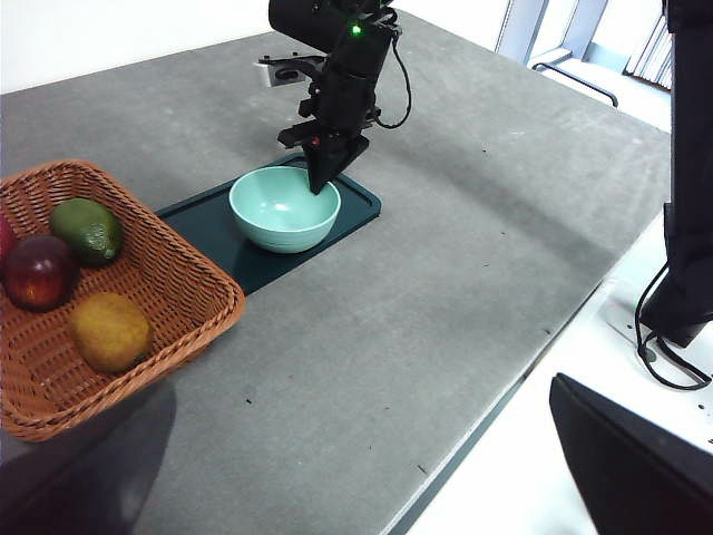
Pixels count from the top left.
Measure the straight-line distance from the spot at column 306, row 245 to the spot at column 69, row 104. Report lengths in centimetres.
Straight line: 45.1 centimetres.
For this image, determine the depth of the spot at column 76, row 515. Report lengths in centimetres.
Somewhere near 8.8 centimetres.
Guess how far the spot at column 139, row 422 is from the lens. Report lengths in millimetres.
Approximately 106 millimetres.
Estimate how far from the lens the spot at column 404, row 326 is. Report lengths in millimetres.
524 millimetres.
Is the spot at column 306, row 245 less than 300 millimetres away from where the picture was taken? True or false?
False
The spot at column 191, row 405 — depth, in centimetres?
About 43.2 centimetres.
